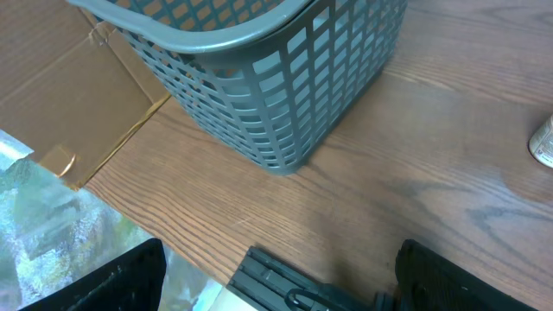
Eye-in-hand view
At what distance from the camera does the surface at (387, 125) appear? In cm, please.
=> Close to 45.8 centimetres.
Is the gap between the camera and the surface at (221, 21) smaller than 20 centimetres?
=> no
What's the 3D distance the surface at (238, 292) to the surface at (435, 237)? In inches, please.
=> My estimate is 10.1 inches.
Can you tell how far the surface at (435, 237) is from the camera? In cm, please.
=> Somewhere near 35.2 centimetres.
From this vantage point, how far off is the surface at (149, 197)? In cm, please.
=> Estimated at 47.7 centimetres.
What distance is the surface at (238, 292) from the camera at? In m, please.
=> Around 0.346 metres.
